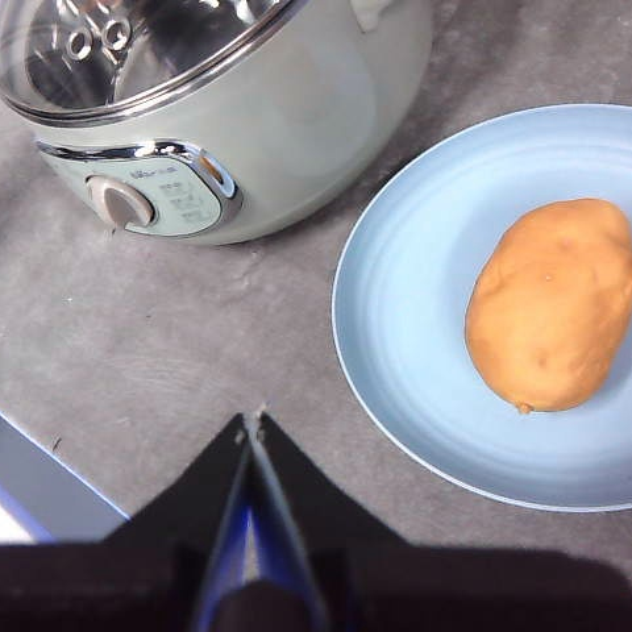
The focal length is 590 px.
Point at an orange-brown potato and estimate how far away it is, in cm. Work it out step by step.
Pixel: (553, 320)
Edges: (508, 400), (600, 199)
Apparent size = √((600 − 508)² + (400 − 199)²) = 221 px
Actual size ≈ 9.3 cm
Distance = focal length × actual size ÷ apparent size = 590 × 9.3 ÷ 221 = 24.8 cm
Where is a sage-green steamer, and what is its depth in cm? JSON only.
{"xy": [267, 132], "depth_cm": 28.7}
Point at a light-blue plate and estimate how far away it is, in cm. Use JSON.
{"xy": [412, 316], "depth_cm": 31.5}
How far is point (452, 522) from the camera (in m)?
0.27
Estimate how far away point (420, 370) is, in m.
0.30
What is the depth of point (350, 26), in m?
0.27
